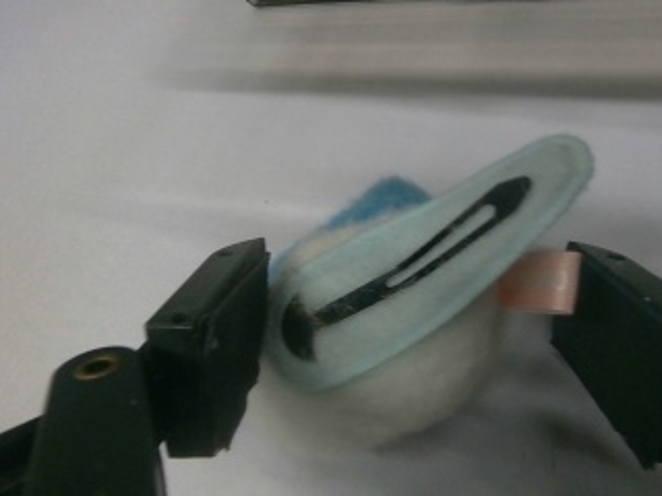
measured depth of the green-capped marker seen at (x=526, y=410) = not in view
